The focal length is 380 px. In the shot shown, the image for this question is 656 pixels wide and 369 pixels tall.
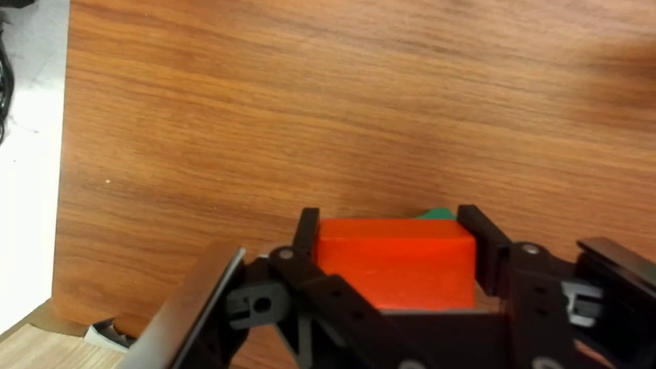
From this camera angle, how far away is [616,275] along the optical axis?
0.107 meters

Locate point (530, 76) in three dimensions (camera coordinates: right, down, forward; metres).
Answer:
(0.103, -0.056, 0.192)

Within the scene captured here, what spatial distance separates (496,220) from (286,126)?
12.8cm

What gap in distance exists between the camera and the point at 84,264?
0.247 metres

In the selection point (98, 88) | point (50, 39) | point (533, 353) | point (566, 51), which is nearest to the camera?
point (533, 353)

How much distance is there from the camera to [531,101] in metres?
0.194

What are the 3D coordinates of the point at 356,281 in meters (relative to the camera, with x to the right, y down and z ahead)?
(0.011, 0.037, 0.145)

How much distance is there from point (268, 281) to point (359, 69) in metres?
0.134

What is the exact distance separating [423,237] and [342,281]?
5.7 centimetres

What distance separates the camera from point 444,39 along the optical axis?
19.6cm

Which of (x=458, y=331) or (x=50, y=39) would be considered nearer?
(x=458, y=331)

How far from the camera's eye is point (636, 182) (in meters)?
0.193

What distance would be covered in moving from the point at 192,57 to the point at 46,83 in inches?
45.56

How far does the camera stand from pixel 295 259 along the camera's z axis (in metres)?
0.118

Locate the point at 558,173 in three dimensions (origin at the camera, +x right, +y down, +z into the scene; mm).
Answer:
(121, -6, 198)

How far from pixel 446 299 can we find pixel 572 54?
0.141 meters

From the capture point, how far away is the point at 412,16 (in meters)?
0.196

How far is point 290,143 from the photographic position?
0.217 metres

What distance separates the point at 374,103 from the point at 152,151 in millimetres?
137

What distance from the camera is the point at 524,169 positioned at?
0.200 metres

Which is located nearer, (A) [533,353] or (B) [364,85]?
(A) [533,353]

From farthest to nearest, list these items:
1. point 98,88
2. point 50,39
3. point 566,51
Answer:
point 50,39 → point 98,88 → point 566,51
